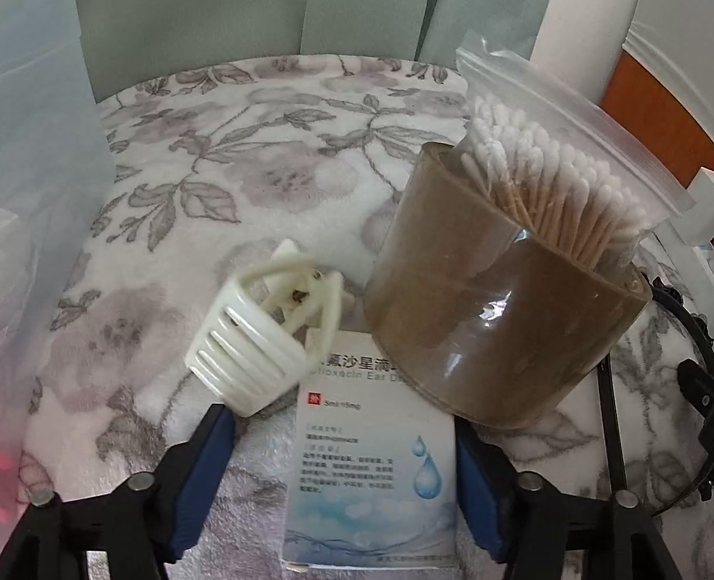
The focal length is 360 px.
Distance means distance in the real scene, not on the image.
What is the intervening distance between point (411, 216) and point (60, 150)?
7.11 inches

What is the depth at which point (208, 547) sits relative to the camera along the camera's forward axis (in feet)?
0.283

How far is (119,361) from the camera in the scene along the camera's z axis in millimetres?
122

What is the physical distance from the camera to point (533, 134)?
0.284 ft

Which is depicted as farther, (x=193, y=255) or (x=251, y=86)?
(x=251, y=86)

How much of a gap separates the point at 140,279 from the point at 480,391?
15.1 cm

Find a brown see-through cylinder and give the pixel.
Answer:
(497, 313)

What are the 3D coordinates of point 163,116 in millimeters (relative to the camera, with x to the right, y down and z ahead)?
(-160, -153, 245)

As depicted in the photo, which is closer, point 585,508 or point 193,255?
point 585,508

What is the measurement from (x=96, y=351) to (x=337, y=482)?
0.118 metres

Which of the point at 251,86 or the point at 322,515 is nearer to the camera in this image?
the point at 322,515

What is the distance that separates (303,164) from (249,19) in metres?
0.194

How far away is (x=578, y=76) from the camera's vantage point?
12.15 inches

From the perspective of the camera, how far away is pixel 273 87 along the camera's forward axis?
0.890ft

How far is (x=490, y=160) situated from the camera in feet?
0.298

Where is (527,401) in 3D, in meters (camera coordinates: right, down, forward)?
(0.048, 0.030, 0.087)

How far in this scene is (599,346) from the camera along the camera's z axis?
0.077 meters

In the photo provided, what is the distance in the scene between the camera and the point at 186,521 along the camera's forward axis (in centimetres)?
6.4
